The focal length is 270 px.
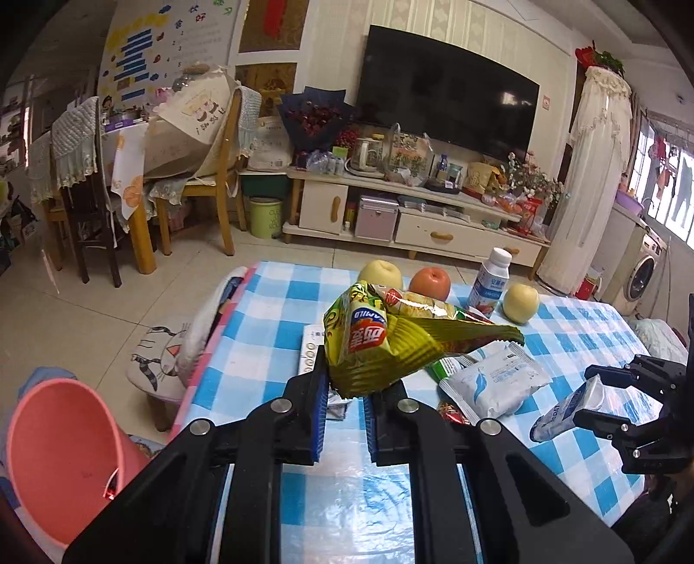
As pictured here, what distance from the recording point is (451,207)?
1490 mm

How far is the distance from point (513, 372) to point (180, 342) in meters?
0.659

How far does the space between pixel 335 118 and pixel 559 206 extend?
5.384ft

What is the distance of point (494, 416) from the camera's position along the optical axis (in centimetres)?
24.5

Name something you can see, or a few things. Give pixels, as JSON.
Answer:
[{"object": "pink bucket", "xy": [61, 456]}]

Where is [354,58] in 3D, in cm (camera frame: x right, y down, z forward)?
(3.2, -137.9, 117.4)

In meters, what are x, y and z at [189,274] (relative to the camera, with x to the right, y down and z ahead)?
(-0.804, -0.064, 1.174)

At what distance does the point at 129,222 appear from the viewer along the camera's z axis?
3.066 ft

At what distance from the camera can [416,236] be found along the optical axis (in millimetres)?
1483

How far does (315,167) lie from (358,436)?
51.36 inches

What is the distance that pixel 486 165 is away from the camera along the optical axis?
1459mm

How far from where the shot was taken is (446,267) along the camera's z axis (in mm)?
1574

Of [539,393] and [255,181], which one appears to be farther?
[255,181]

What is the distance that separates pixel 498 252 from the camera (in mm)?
406

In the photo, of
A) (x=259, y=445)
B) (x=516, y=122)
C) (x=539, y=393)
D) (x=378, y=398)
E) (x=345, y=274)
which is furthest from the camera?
(x=516, y=122)

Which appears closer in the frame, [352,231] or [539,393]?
[539,393]

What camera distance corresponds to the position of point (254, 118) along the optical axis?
116.9cm

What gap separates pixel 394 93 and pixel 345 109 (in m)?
0.317
